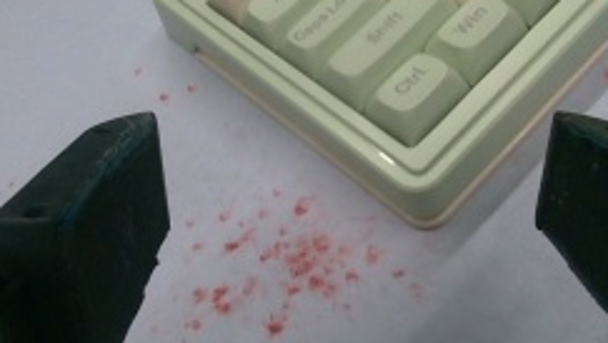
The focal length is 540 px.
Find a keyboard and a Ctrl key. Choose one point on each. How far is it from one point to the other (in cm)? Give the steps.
Keyboard: at (409, 11), depth ~ 14.9 cm
Ctrl key: at (424, 88), depth ~ 13.6 cm
Gap across the image ~ 2.4 cm
Depth gap = 14.9 - 13.6 = 1.3 cm
Total distance = sqrt(gap across the image**2 + depth gap**2) = sqrt(2.4**2 + 1.3**2) = 2.7 cm
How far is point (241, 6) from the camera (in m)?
0.17
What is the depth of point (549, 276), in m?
0.13
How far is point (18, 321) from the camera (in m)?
0.07
